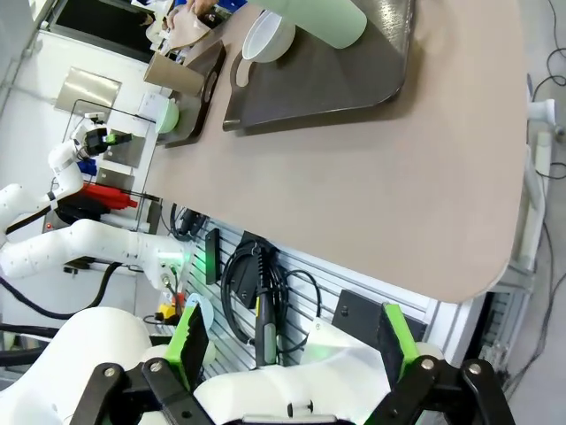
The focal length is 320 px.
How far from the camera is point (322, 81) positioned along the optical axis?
40.8cm

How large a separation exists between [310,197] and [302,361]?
30.6cm

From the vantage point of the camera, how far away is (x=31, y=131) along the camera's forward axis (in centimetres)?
318.0

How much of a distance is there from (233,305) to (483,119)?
66.1 cm

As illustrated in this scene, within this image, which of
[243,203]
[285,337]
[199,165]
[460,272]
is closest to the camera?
[460,272]

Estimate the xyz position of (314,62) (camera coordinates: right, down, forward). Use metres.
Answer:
(0.040, -0.231, 0.432)

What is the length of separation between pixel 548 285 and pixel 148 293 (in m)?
3.937

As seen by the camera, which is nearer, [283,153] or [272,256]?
[283,153]

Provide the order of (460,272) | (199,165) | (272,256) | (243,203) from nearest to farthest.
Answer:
(460,272), (243,203), (272,256), (199,165)

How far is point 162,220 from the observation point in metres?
3.886

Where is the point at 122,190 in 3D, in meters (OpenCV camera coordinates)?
(-2.263, -0.399, 4.010)

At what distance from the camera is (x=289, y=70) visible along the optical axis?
1.568ft

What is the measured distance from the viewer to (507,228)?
8.09 inches

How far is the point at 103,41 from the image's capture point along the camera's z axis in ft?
11.332

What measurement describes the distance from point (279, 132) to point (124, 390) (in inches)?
17.16

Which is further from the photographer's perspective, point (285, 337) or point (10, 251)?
point (10, 251)

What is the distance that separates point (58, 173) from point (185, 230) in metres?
0.528

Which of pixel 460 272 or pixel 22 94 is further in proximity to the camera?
pixel 22 94

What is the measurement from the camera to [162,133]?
1.000 meters

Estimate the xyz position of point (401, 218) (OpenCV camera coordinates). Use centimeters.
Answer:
(10.7, -0.1, 28.4)

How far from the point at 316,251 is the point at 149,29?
4.275 metres

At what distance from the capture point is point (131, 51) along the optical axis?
145.79 inches

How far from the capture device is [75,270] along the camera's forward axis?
12.273 ft
